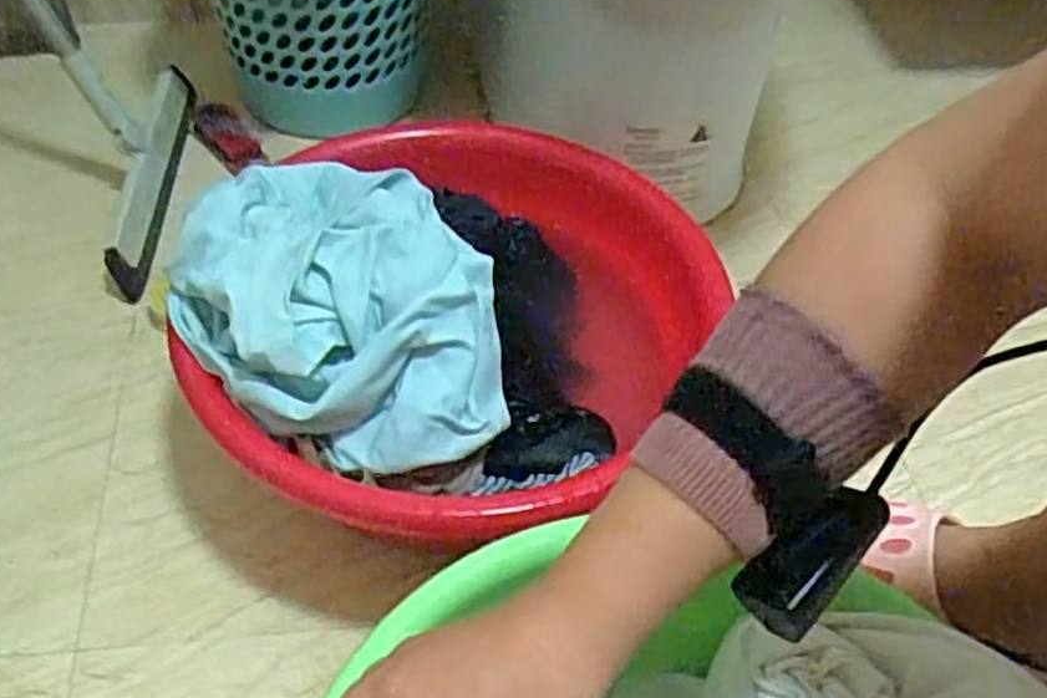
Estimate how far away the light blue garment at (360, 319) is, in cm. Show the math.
Edges: (168, 319), (495, 319)
True size ≈ 20.4 cm
Apparent size = 495 − 168 = 327 px
Focal length ≈ 890 px
Distance from the camera = focal length × true size ÷ apparent size = 890 × 20.4 ÷ 327 = 55.5 cm
